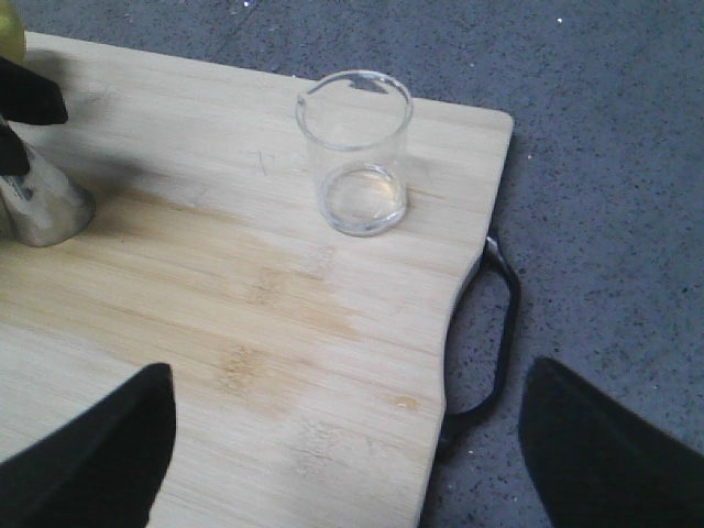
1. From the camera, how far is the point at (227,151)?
29.7 cm, roughly.
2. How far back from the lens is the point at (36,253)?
Maybe 25.9 cm.
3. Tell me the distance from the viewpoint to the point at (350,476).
19.1 cm from the camera.
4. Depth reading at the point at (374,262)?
Looks like 24.7 cm.
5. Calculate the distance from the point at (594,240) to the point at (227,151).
19.8 cm
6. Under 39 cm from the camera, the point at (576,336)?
yes
